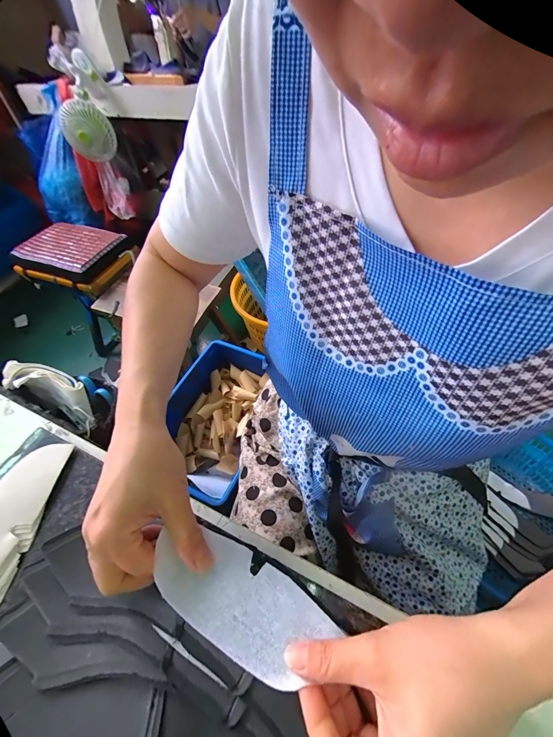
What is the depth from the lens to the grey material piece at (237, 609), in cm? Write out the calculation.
Edges: (155, 562), (305, 682)
Actual size across the line of sight ≈ 14.5 cm
Apparent size = √((305 - 155)² + (682 - 562)²) = 192 px
Focal length ≈ 300 px
Depth = focal length · actual size / apparent size = 300 · 14.5 / 192 = 22.7 cm
